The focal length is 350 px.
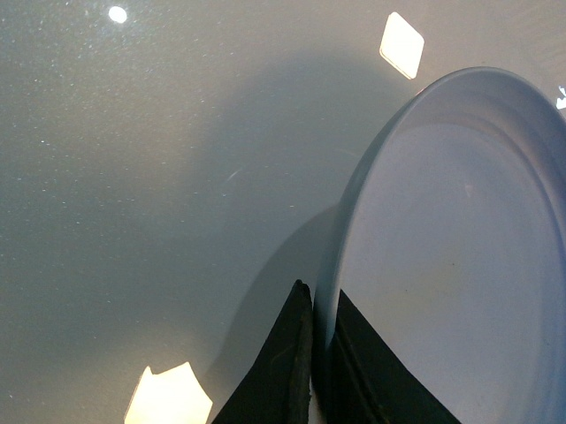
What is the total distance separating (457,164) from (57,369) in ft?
0.554

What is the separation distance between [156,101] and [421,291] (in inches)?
4.91

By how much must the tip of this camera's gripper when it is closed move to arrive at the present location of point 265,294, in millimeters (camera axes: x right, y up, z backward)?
(-16, -12, -48)

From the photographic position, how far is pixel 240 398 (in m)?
0.061

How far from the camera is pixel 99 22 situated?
128 millimetres

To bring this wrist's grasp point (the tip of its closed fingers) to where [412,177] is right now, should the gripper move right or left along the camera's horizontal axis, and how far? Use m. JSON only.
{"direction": "right", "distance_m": 0.041}

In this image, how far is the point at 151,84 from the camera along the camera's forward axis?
0.135m

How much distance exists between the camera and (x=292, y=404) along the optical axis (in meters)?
0.060

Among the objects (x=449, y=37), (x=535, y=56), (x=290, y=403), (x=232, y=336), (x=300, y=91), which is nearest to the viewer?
(x=290, y=403)

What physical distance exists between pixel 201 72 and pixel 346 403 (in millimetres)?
132

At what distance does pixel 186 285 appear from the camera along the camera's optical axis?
133 millimetres

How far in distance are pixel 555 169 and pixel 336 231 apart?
6.31 inches

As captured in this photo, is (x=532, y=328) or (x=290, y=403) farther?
(x=532, y=328)

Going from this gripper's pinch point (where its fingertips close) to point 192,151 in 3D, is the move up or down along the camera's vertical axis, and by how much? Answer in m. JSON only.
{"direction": "up", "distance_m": 0.047}

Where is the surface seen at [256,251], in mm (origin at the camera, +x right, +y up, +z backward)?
(-11, -15, -149)

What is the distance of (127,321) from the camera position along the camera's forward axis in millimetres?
122

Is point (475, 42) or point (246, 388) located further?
point (475, 42)

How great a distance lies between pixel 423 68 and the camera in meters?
0.229

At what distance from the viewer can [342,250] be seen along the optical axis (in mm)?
86

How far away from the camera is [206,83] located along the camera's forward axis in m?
0.147

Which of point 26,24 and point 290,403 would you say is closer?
point 290,403

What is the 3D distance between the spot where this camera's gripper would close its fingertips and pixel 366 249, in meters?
0.030

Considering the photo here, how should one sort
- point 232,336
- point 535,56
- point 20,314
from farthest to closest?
point 535,56, point 232,336, point 20,314

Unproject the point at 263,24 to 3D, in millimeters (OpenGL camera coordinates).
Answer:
(-9, 91, -165)

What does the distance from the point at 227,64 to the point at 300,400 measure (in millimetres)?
137

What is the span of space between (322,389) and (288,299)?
22 millimetres

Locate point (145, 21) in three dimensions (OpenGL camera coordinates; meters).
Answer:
(-0.054, 0.076, -0.137)
